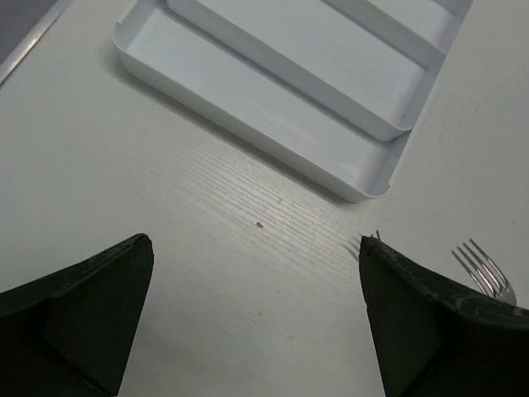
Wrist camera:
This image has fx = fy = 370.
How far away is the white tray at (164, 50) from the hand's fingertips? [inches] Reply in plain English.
Measured at the fingertips, my distance to the white tray at (164, 50) is 10.5 inches.
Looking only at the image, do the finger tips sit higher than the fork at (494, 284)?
Yes.
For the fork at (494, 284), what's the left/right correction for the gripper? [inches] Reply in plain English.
In the left-right direction, the fork at (494, 284) is displaced from the claw by 9.5 inches right.
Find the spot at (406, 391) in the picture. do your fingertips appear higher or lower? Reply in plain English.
In the picture, the fingertips appear higher than the spot at (406, 391).
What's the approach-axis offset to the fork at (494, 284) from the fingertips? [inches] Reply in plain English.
Projected onto the approach axis, the distance from the fingertips to the fork at (494, 284) comes to 3.8 inches.
